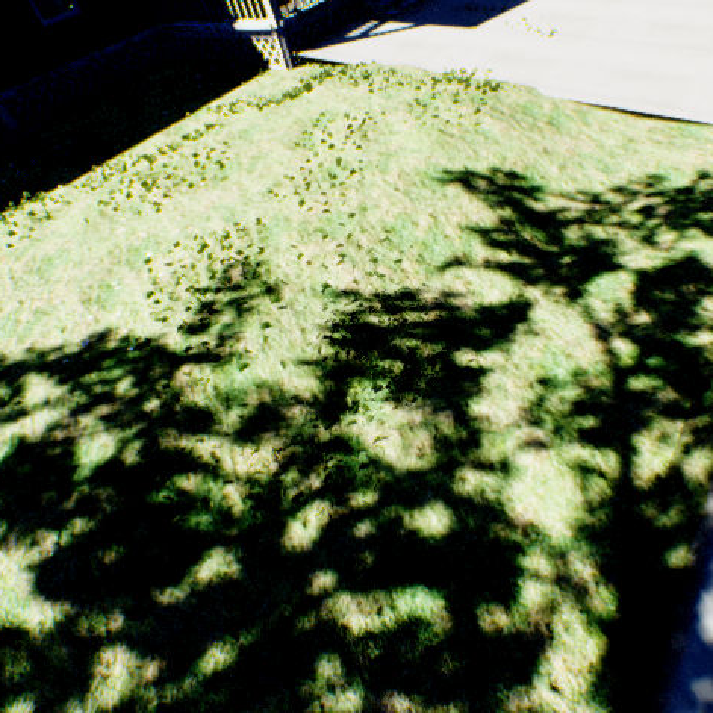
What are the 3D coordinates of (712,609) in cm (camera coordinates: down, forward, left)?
(173, 340, -246)

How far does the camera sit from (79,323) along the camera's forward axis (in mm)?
6240

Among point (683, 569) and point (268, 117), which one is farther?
point (268, 117)

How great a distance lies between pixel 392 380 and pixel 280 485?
1.51 meters

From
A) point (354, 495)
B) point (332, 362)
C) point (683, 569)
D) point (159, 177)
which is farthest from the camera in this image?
point (159, 177)

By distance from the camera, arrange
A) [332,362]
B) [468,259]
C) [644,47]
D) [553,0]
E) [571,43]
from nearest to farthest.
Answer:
[332,362] → [468,259] → [644,47] → [571,43] → [553,0]

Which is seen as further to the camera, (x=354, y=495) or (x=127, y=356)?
(x=127, y=356)

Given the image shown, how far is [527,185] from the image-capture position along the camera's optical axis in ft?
21.9

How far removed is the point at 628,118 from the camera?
25.4ft

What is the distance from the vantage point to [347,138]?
25.5ft

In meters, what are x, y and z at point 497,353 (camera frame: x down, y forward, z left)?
(-0.05, 5.25, -1.54)

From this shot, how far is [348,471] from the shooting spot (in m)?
4.73

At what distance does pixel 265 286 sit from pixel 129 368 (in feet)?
5.81

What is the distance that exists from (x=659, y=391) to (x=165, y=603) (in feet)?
15.7

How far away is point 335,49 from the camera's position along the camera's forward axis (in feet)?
36.8

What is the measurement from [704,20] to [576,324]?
9.31m

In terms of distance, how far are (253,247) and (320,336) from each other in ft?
5.93

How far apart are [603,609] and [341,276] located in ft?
13.6

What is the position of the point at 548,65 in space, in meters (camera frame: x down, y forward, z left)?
(-5.86, 9.07, -3.86)

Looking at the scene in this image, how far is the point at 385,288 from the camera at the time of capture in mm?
5796

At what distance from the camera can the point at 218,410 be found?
196 inches

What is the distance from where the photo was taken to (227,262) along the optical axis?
251 inches
